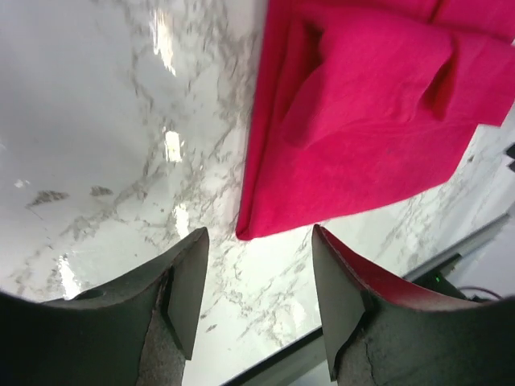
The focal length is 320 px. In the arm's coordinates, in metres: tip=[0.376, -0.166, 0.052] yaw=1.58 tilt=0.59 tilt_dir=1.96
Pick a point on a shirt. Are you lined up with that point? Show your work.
Shirt: pixel (370, 105)
Going straight down, the gripper lands at: (220, 188)
Offset right in the image ≈ 0.080 m
Offset up in the image ≈ 0.040 m
Image right, in the arm's axes = (cos(yaw), sin(yaw)) = (cos(1.58), sin(1.58)) = (-0.009, 1.000)
Image up, in the arm's axes = (-sin(yaw), cos(yaw)) = (-1.000, -0.009)
Move = offset right · image right + offset up · image up = 0.080 · (-0.009, 1.000) + 0.040 · (-1.000, -0.009) = (-0.041, 0.080) m
Target = tip + move = (0.376, -0.166) + (-0.041, 0.080) = (0.335, -0.086) m
Distance to move = √((-0.041)² + 0.080²) = 0.090 m
Lined up (within 0.02 m)? 0.090 ≥ 0.02, so no
